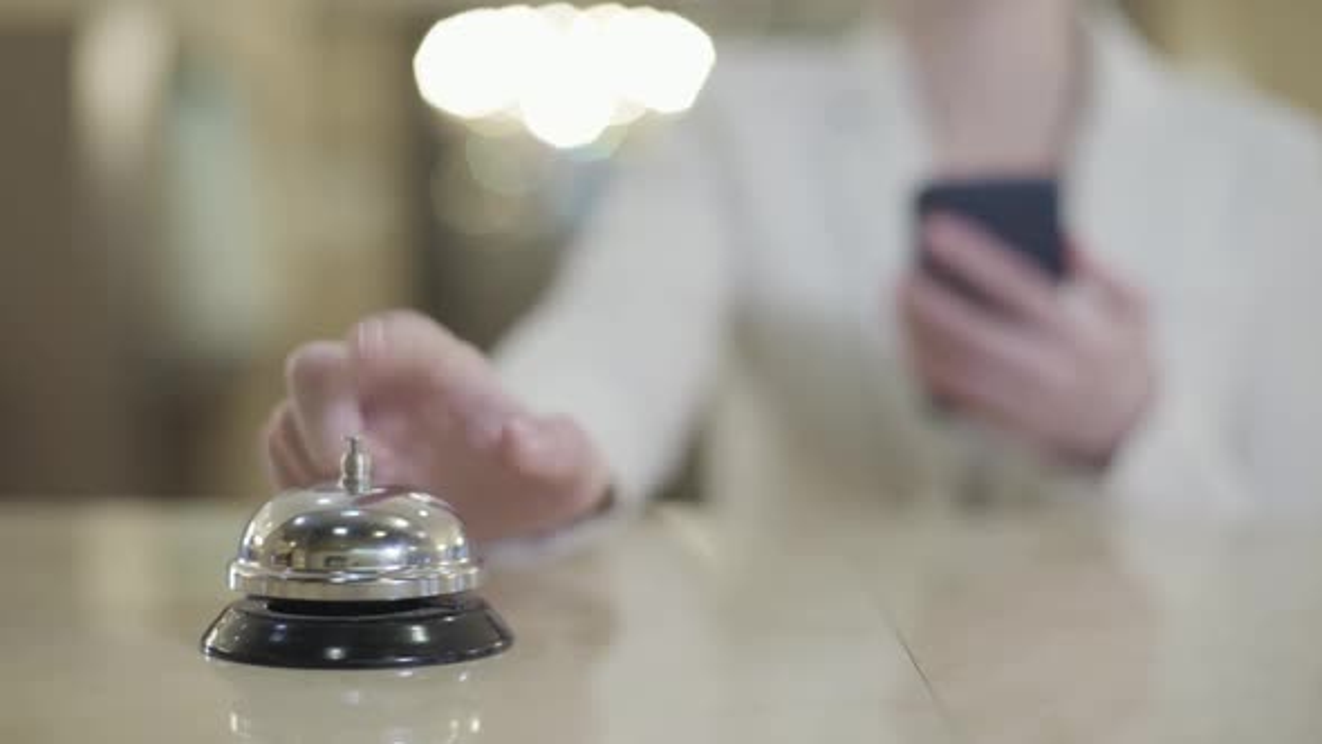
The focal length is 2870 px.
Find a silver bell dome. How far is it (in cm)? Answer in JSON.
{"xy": [355, 543], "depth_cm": 79.5}
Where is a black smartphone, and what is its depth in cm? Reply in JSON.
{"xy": [1000, 218], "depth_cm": 139.1}
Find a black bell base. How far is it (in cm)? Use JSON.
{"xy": [357, 633], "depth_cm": 80.1}
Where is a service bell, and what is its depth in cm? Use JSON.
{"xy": [355, 581], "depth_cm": 79.2}
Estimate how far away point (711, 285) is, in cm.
169.6
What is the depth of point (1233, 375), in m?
1.642
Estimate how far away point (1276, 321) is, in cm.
164.3
